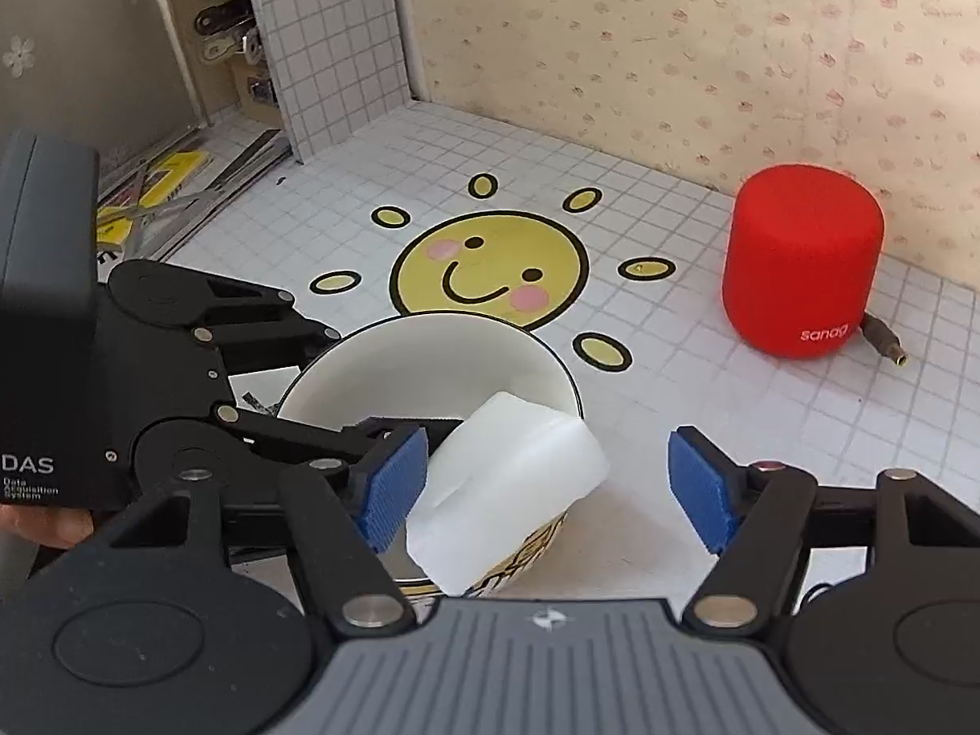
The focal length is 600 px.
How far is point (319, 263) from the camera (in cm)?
37.8
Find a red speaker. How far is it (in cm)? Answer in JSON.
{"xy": [806, 231], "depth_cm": 25.2}
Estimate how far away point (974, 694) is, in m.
0.036
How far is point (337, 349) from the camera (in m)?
0.229
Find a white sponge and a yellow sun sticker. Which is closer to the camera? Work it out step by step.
White sponge: pixel (516, 463), depth ~ 12.7 cm
Yellow sun sticker: pixel (651, 267), depth ~ 35.9 cm
Depths: 12.7 < 35.9
Answer: white sponge
